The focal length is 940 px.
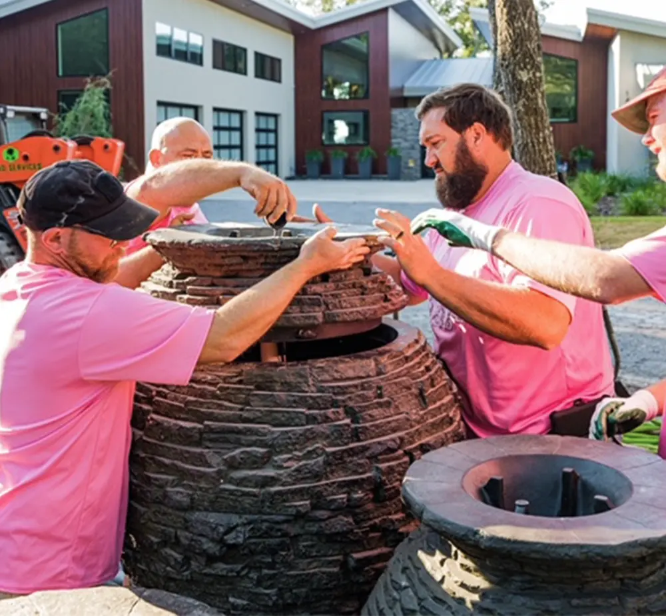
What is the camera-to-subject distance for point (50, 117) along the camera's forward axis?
21922 millimetres

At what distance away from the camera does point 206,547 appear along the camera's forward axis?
2.52 m

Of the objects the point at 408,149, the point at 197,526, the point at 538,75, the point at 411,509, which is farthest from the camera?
the point at 408,149

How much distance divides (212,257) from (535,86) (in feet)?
13.9

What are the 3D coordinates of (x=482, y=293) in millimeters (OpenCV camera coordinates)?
(465, -47, 2930)

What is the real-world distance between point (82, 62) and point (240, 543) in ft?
75.0

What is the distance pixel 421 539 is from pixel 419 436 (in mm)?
461

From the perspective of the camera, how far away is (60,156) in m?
10.7

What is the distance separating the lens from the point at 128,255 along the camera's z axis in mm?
3506

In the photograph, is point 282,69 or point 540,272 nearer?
point 540,272

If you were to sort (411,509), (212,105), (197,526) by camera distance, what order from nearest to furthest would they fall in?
(411,509) → (197,526) → (212,105)

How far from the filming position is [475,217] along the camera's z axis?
3.37 metres

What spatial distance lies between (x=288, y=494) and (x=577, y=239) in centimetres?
130

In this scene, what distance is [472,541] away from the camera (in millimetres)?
1961

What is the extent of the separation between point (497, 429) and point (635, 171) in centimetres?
2341

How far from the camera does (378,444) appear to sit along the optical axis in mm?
2598

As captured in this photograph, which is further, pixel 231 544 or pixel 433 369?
pixel 433 369

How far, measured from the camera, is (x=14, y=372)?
2439 millimetres

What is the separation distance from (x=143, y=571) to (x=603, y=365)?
5.90ft

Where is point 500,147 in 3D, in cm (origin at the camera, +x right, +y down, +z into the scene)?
(61, -58, 341)

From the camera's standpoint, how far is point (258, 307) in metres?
2.46

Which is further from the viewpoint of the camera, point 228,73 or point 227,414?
point 228,73

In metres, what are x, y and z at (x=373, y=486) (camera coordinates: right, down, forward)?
(0.11, 0.49, 2.57)
